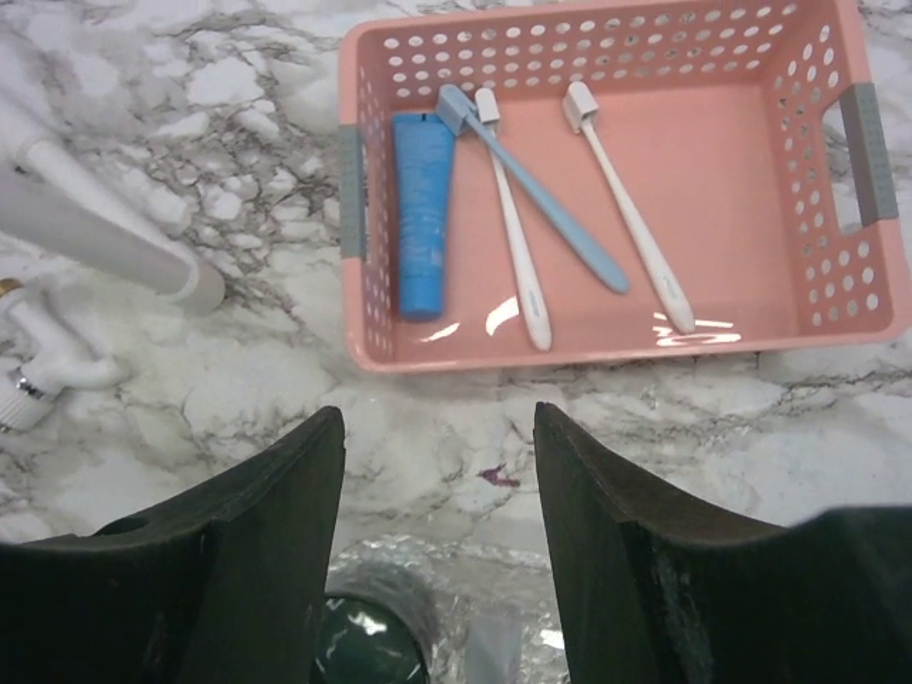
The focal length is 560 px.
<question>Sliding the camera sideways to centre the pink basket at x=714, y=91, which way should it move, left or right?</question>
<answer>right</answer>
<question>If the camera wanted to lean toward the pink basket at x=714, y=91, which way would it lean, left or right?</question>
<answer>right</answer>
